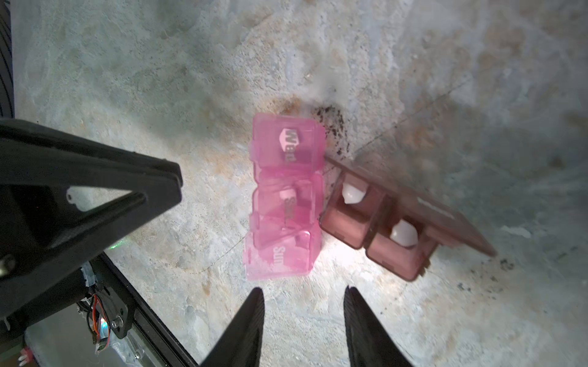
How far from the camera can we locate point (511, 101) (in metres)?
0.095

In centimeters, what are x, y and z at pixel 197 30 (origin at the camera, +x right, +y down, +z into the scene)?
(-7.7, -10.8, 15.8)

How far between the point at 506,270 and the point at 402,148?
0.254 ft

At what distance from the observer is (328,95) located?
0.414 feet

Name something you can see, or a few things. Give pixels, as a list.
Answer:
- pink pillbox [283, 197]

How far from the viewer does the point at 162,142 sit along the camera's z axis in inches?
7.68

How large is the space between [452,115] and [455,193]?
0.038 metres

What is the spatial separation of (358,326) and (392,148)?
0.085 meters

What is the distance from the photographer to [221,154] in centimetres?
16.7

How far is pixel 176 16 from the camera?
0.539 ft

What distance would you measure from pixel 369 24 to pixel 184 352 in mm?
343

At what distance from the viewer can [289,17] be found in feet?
0.422

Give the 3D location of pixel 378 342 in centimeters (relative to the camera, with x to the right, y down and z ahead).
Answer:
(2.4, 4.6, 6.3)

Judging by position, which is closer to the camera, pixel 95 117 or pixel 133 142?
pixel 133 142

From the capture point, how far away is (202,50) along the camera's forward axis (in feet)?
0.523

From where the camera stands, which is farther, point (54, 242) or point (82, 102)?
point (82, 102)

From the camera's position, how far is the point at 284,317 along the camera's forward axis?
6.64 inches

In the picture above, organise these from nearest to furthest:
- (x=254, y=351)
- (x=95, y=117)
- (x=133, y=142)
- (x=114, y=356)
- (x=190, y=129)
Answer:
(x=254, y=351), (x=190, y=129), (x=133, y=142), (x=95, y=117), (x=114, y=356)
